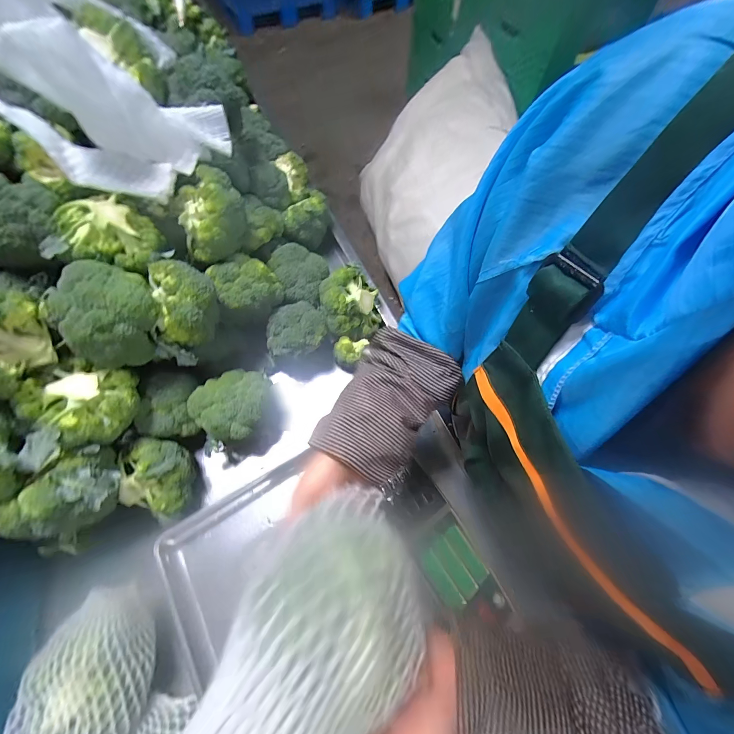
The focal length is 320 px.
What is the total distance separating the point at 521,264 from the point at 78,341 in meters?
0.477

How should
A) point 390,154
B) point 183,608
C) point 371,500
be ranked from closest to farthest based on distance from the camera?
point 371,500
point 183,608
point 390,154

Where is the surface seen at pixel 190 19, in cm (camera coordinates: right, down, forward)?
(-44.8, -88.2, 80.2)

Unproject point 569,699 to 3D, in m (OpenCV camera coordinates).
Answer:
(0.142, 0.234, 0.222)

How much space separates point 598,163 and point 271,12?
232.3 cm

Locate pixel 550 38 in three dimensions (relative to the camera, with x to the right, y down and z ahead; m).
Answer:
(0.630, -1.127, 1.084)

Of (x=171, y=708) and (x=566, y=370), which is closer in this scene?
(x=566, y=370)

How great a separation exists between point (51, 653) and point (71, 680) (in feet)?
0.120

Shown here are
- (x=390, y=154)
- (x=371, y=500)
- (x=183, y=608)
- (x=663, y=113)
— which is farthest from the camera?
(x=390, y=154)

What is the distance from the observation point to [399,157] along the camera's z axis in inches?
50.63

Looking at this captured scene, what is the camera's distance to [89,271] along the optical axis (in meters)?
0.380

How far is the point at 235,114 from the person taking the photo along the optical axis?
54.3 cm

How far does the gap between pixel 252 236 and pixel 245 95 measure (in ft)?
1.710

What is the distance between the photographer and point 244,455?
536 mm

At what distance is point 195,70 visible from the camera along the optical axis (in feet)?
1.534

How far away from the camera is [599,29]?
1064mm

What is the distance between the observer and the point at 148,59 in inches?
17.48

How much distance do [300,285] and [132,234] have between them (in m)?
0.241

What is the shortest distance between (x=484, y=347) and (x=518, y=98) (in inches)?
54.99

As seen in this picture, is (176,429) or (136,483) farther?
(176,429)

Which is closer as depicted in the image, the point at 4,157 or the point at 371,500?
the point at 371,500

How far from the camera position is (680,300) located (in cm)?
14.9

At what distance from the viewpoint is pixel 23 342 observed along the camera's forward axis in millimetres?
370
